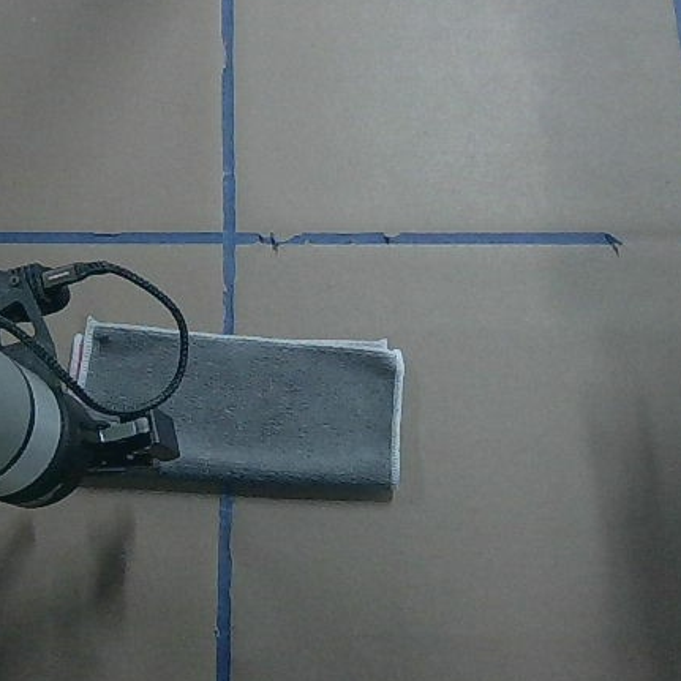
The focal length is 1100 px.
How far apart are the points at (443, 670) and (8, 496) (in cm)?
34.7
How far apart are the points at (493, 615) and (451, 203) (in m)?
0.335
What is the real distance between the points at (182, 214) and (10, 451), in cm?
39.3
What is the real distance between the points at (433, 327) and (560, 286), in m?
0.112
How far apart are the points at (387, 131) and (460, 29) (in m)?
0.128
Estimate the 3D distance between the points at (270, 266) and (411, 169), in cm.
14.7
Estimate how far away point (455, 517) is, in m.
0.818
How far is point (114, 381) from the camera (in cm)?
84.5
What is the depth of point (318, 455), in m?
0.817
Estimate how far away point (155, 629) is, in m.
0.787
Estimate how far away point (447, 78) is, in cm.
95.3
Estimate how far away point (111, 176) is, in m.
0.921
